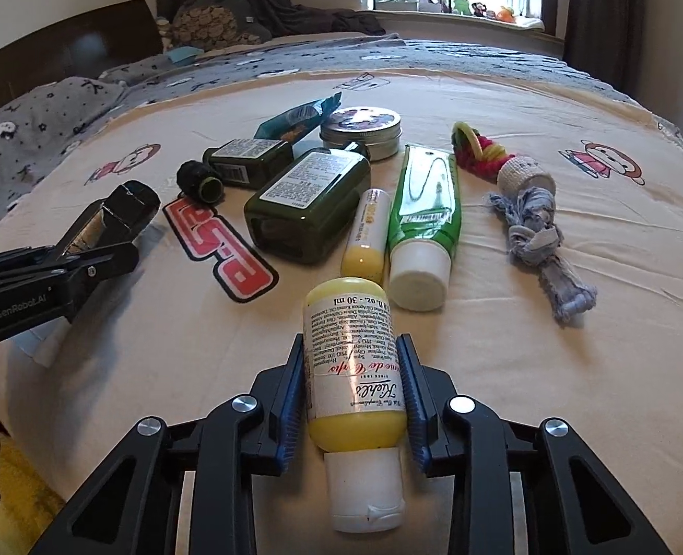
**Distance of the blanket seen at (585, 392) from the lens? Give it in cm. Digits only.**
10.0

**How much farther than the tube seen at (426, 214) is the tin seen at (362, 130) from the camera? Give it in cm. Digits only.**
6.2

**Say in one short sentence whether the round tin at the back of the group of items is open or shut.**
The round tin is shut.

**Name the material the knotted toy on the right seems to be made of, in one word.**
Fabric

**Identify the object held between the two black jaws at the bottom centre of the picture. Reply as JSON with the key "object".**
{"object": "small yellow bottle with a white cap"}

